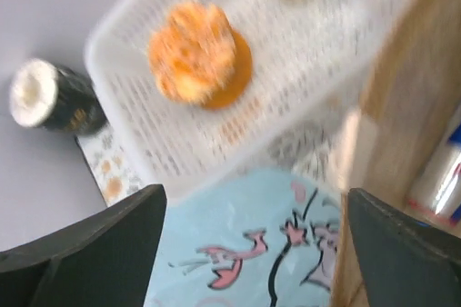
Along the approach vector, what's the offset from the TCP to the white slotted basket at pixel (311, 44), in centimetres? about 29.7 centimetres
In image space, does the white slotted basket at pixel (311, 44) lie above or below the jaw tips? above
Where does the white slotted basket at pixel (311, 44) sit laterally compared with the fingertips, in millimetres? right 64 millimetres
